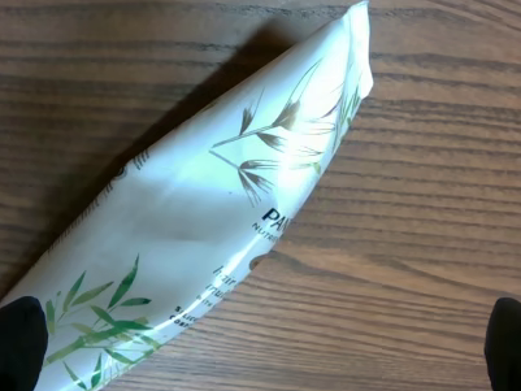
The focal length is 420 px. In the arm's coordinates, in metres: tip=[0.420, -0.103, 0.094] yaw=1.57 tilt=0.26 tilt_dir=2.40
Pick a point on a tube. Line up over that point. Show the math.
Tube: at (174, 231)
Where the gripper would land: (230, 233)
Gap right in the image: about -0.019 m
Gap up in the image: about -0.001 m
Image right, in the arm's axes = (cos(yaw), sin(yaw)) = (cos(1.57), sin(1.57)) = (0.001, 1.000)
Image up, in the arm's axes = (-sin(yaw), cos(yaw)) = (-1.000, 0.001)
Move = gap right * image right + gap up * image up = -0.019 * (0.001, 1.000) + (-0.001) * (-1.000, 0.001) = (0.001, -0.019) m
New position = tip + move = (0.420, -0.103) + (0.001, -0.019) = (0.421, -0.122) m
Length of the move = sqrt(0.001^2 + (-0.019)^2) = 0.019 m
Lined up before moving (within 0.02 m)? 0.019 < 0.02, so yes
